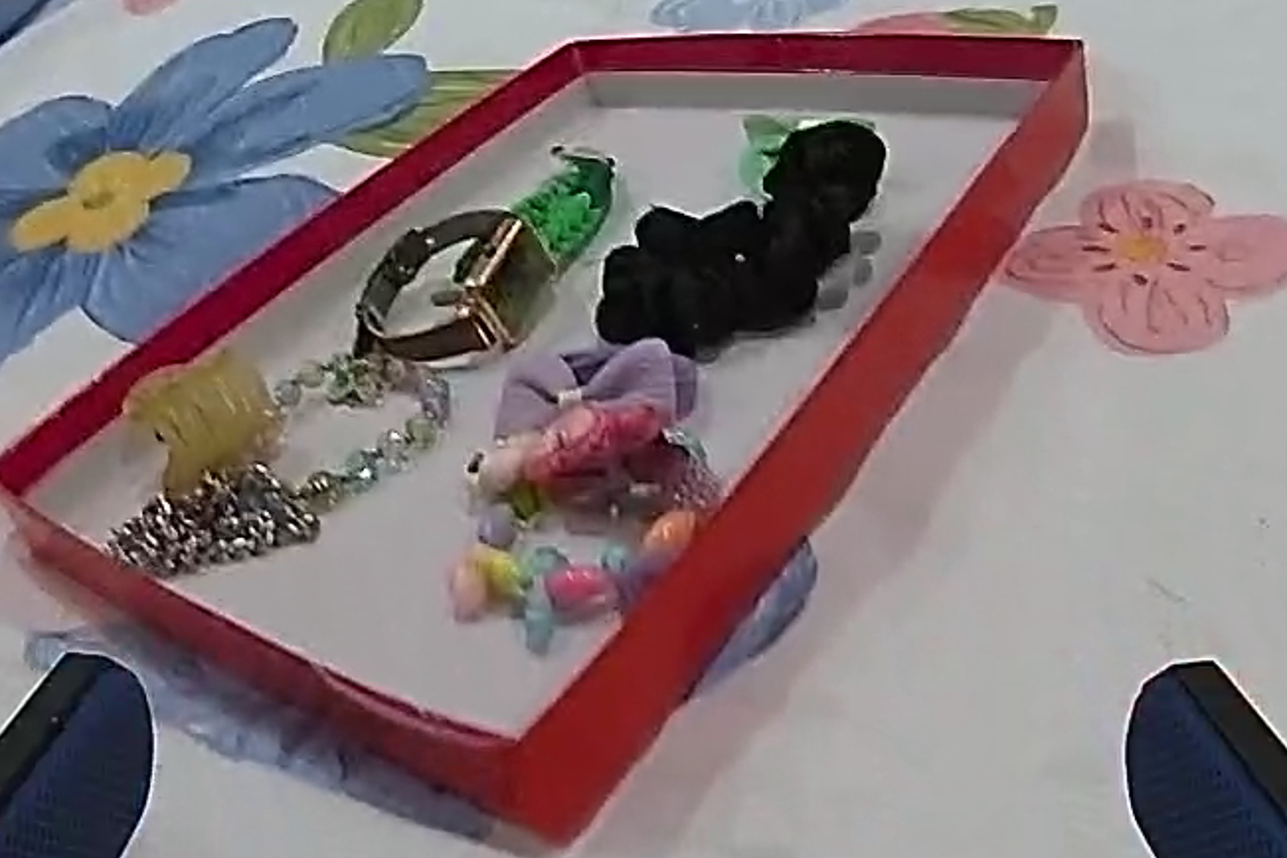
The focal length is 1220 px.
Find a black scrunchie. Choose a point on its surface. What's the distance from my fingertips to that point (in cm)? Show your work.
Where the fingertips would meet: pixel (639, 655), depth ≈ 12.9 cm
Black scrunchie: pixel (720, 277), depth ≈ 31.6 cm
Ahead = object depth - fingertip depth = 31.6 - 12.9 = 18.7 cm
Right of the fingertips ≈ 2.2 cm
Down from the fingertips ≈ -4.8 cm
Total distance = sqrt(ahead^2 + right^2 + down^2) = sqrt(18.7^2 + 2.2^2 + (-4.8)^2) = 19.4 cm
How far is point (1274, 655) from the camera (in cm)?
19.3
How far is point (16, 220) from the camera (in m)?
0.49
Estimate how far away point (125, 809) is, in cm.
10.1
